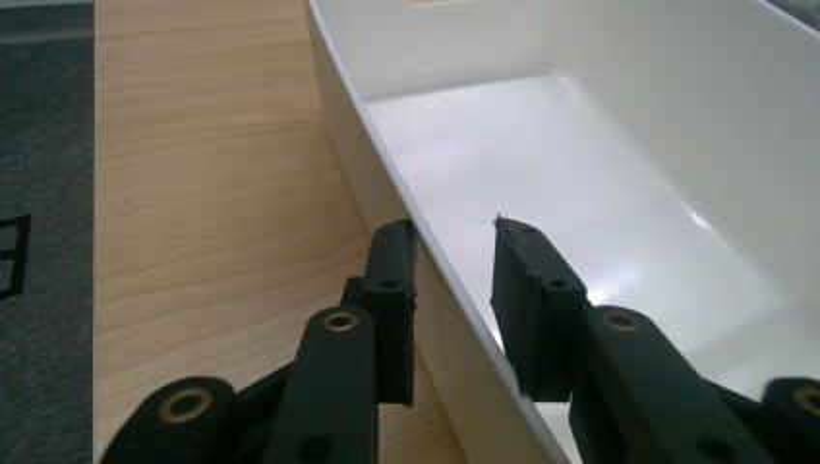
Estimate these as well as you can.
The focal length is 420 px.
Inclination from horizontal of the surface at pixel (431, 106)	2 deg
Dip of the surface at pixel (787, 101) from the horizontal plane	82 deg
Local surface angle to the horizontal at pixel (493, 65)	81 deg
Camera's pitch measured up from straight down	36 deg
